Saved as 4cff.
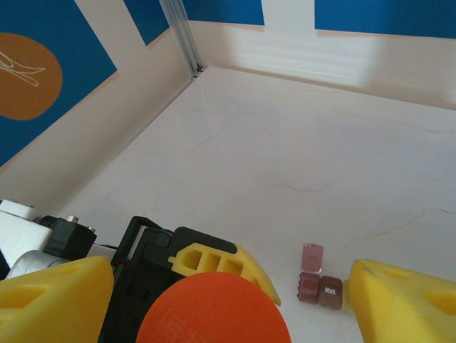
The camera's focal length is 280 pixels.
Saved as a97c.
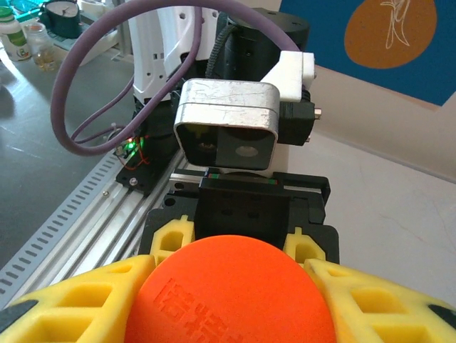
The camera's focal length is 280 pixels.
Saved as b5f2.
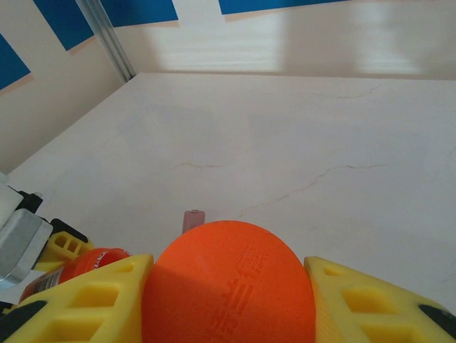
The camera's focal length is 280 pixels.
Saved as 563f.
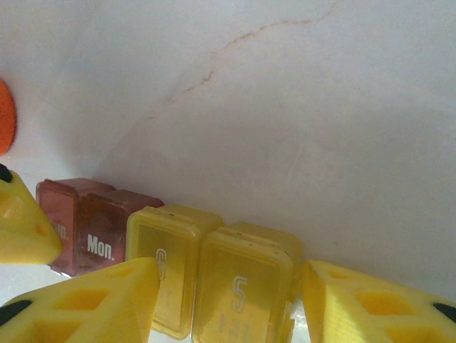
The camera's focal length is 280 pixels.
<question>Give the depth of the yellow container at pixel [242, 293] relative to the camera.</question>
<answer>Its depth is about 0.082 m.</answer>
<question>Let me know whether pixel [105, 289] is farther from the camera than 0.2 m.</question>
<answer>no</answer>
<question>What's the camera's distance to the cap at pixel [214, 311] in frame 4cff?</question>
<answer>It's about 0.090 m away.</answer>
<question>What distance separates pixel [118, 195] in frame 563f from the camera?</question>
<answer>About 0.117 m.</answer>
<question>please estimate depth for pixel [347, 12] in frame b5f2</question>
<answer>Its depth is about 0.469 m.</answer>
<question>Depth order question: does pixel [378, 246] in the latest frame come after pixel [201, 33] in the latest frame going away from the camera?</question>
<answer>no</answer>
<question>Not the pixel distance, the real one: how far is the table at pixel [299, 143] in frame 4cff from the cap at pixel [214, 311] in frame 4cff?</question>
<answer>roughly 0.520 m</answer>
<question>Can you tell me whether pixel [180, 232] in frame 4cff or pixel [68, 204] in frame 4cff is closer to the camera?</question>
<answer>Pixel [180, 232] in frame 4cff is closer to the camera.</answer>
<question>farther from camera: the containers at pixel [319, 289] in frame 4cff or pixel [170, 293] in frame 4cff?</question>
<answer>The containers at pixel [319, 289] in frame 4cff, I'd say.</answer>
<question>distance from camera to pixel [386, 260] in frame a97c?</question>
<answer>About 0.495 m from the camera.</answer>
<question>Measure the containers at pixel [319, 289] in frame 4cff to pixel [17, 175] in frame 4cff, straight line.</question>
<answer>Somewhere around 0.634 m.</answer>
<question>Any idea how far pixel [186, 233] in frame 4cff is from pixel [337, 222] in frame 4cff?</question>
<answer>It's about 0.359 m.</answer>
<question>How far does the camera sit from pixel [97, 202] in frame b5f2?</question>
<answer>The depth is 0.461 m.</answer>
